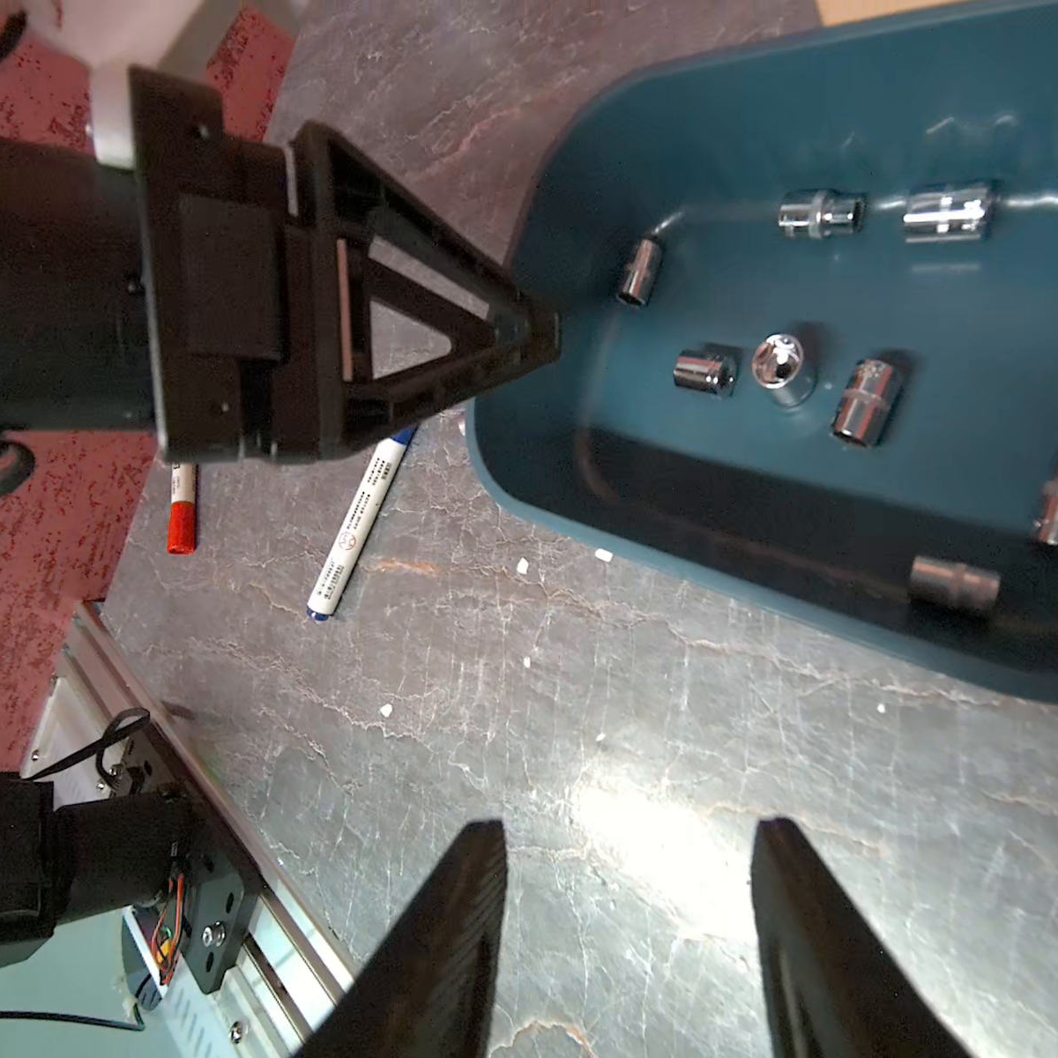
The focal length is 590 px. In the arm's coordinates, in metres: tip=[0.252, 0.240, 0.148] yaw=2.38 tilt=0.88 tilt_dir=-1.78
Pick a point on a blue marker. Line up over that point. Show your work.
Blue marker: pixel (315, 607)
Where the gripper would land: (832, 768)
Offset right in the image ~ -0.295 m
Offset up in the image ~ 0.066 m
Image right, in the arm's axes = (cos(yaw), sin(yaw)) = (cos(2.38), sin(2.38)) = (-0.724, 0.690)
Image up, in the arm's axes = (-sin(yaw), cos(yaw)) = (-0.690, -0.724)
Move = offset right * image right + offset up * image up = -0.295 * (-0.724, 0.690) + 0.066 * (-0.690, -0.724) = (0.168, -0.251) m
Target = tip + move = (0.252, 0.240) + (0.168, -0.251) = (0.420, -0.011) m
Length of the move = sqrt(0.168**2 + (-0.251)**2) = 0.302 m
Lined up before the move (within 0.02 m)? 0.302 >= 0.02, so no
